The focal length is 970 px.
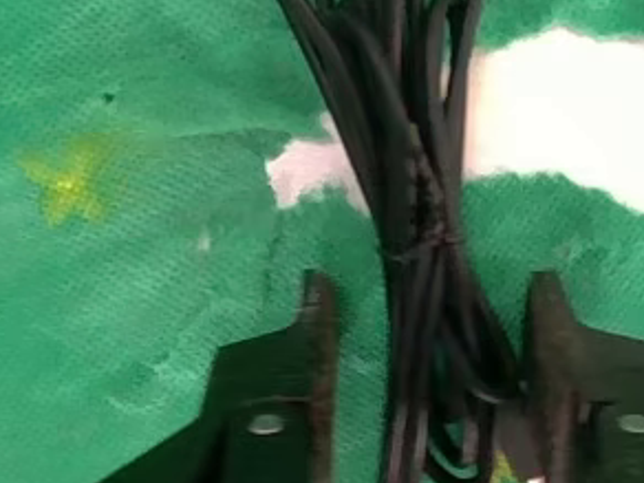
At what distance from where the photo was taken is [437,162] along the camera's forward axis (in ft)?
0.46

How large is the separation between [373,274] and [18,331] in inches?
2.51

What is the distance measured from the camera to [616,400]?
0.11 meters

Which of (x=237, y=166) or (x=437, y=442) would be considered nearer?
(x=437, y=442)

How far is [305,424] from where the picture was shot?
0.10 meters

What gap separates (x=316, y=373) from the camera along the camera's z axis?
11.7cm

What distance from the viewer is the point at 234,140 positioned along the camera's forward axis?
0.17 metres

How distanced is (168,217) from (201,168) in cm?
1.0

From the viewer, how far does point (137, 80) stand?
168mm

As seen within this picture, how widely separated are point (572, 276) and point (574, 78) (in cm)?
3.5

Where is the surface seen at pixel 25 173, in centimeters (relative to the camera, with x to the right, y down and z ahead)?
(-5.1, -1.2, 16.9)

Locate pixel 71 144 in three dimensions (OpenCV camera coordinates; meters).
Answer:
(-0.043, -0.017, 0.169)

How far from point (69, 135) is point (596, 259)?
3.77 inches

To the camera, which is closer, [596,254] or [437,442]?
[437,442]

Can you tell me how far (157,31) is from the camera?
0.17m

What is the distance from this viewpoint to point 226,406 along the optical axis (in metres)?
0.11

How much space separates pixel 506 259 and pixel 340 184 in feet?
0.11

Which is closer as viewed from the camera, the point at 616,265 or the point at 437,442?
the point at 437,442

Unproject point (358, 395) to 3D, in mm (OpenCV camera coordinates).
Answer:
(7, 28, 170)

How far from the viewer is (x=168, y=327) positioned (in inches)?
6.81

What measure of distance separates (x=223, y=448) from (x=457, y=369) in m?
0.05
